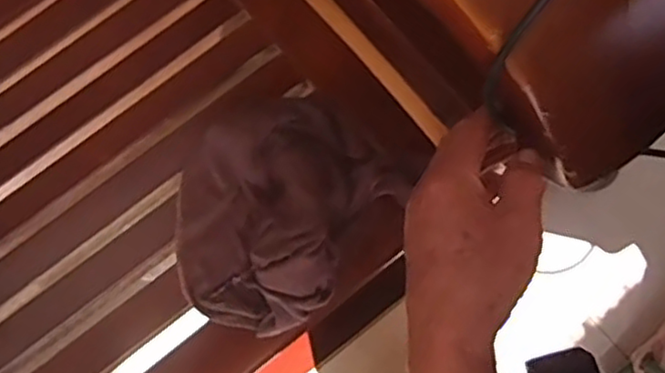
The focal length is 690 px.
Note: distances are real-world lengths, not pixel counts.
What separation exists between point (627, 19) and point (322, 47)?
0.977 ft

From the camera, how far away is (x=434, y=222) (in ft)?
1.189

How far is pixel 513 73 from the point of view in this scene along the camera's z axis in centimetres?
36.3

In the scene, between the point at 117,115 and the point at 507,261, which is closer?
the point at 507,261

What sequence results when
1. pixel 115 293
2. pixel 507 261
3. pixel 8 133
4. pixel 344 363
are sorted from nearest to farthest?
pixel 507 261
pixel 115 293
pixel 8 133
pixel 344 363

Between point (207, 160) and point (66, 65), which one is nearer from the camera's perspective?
point (207, 160)

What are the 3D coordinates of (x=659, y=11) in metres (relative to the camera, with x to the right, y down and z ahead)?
(0.177, -0.095, 0.375)

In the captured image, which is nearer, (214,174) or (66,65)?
(214,174)

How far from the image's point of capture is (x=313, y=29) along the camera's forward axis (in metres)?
0.622

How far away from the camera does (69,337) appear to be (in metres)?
0.555

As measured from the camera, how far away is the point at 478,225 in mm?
351

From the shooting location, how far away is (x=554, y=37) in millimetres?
363

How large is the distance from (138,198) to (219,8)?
192mm

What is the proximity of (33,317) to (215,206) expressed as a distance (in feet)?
0.568

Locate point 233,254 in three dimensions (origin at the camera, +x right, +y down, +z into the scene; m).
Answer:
(-0.080, 0.055, 0.558)

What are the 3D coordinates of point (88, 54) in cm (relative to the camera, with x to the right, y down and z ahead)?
(-22.9, -12.5, 65.1)

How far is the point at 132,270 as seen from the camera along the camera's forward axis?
571mm

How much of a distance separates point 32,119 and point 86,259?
0.155 meters

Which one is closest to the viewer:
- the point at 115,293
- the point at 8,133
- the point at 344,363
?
the point at 115,293

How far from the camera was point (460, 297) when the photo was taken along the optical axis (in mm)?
338

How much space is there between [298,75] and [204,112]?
0.088 m

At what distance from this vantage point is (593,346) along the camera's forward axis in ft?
2.753

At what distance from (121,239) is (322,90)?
21.2cm
